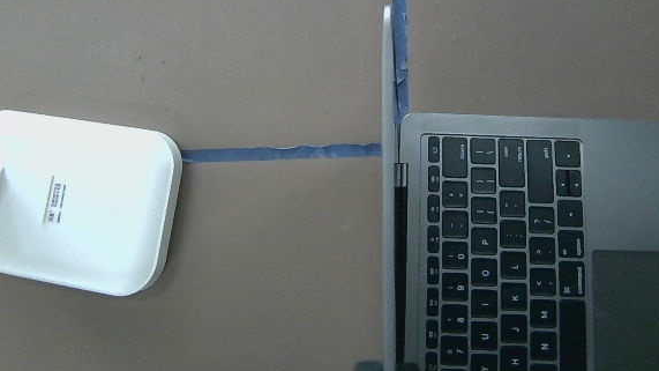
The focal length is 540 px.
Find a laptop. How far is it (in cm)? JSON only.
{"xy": [650, 187], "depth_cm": 34.7}
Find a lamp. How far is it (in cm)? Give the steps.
Pixel: (79, 215)
Endpoints: (61, 284), (85, 122)
Apparent span = √((85 - 61)² + (284 - 122)²) = 164 px
Actual span ≈ 12.0 cm
Distance from the camera = focal length × actual span / apparent span = 540 × 12.0 / 164 = 39.5 cm
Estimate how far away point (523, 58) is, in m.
0.381
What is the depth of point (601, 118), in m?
0.369
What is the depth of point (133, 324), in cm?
40.0
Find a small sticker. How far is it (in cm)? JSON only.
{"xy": [55, 200], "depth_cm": 39.9}
